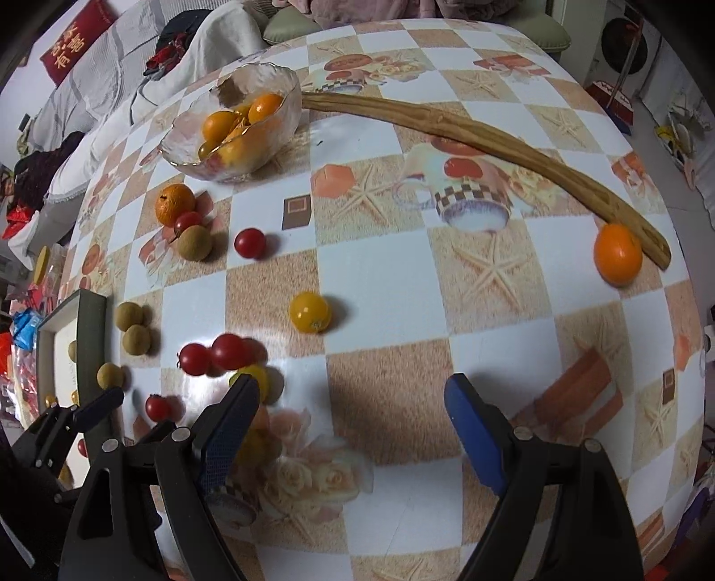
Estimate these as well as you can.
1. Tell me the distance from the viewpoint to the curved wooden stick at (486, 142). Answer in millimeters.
148 millimeters.
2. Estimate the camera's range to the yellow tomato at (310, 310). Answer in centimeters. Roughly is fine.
13 centimeters.
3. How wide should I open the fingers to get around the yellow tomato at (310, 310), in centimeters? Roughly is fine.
2 centimeters.
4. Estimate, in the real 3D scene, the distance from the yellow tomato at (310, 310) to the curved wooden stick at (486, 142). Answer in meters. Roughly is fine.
0.16 meters.
